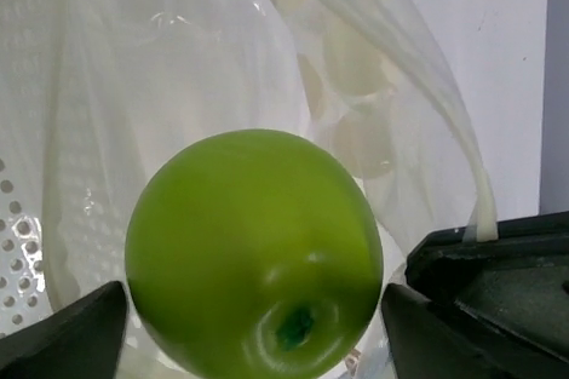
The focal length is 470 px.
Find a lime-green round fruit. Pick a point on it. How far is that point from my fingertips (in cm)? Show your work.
Where the fingertips would meet: at (257, 292), depth ≈ 14.9 cm
Lime-green round fruit: at (254, 251), depth ≈ 11.5 cm
Forward = object depth − fingertip depth = 11.5 − 14.9 = -3.4 cm
Right of the fingertips ≈ 0.0 cm
Down from the fingertips ≈ -1.4 cm
Straight-line distance = √(forward² + right² + down²) = √((-3.4)² + 0.0² + (-1.4)²) = 3.7 cm
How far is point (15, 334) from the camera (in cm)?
9.7
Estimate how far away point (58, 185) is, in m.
0.260
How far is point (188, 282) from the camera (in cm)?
11.8
